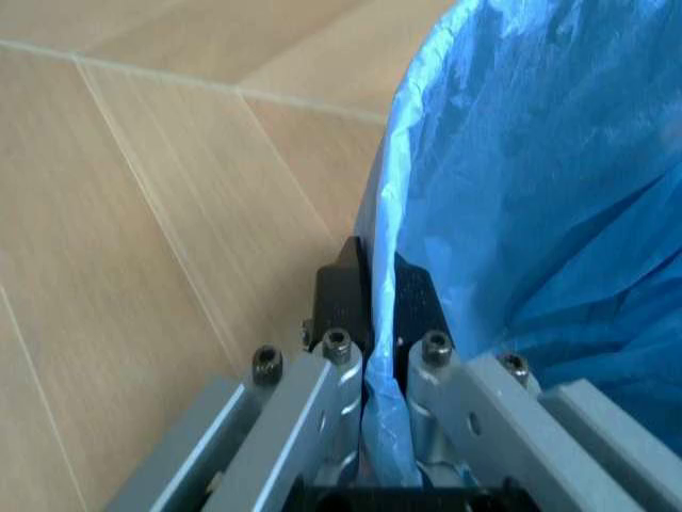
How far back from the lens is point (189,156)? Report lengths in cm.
39.6 cm

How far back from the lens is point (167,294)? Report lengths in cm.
34.4 cm

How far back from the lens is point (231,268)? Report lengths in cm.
35.9 cm

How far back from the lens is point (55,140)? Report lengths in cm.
38.5 cm

